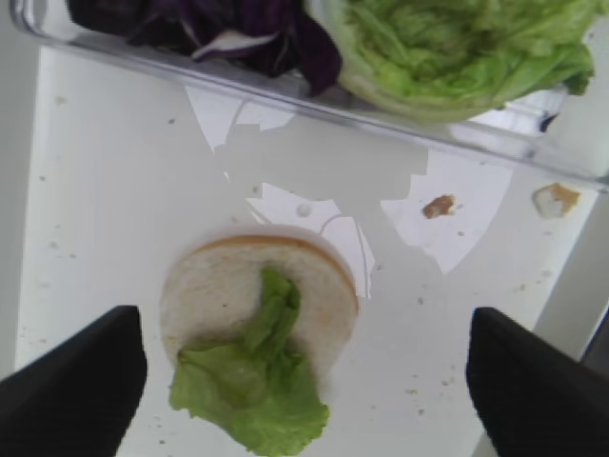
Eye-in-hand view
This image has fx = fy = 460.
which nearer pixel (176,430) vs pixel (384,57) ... pixel (384,57)
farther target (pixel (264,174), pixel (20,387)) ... pixel (264,174)
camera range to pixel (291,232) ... 205 millimeters
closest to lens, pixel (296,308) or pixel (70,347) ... pixel (70,347)
